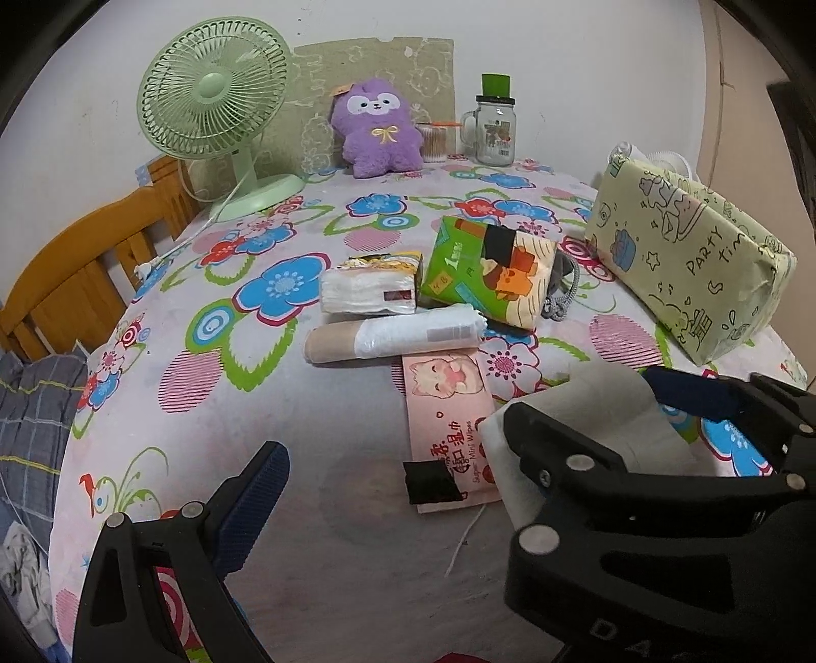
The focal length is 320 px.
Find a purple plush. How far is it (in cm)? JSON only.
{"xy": [377, 128], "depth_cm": 40.5}
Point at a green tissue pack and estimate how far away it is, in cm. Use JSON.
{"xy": [489, 270], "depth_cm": 16.9}
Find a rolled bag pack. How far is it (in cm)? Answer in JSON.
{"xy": [392, 336], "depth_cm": 15.2}
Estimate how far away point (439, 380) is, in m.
0.148
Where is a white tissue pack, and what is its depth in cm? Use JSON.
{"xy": [369, 287], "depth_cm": 15.3}
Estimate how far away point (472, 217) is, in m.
0.305
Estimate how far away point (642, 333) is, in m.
0.177
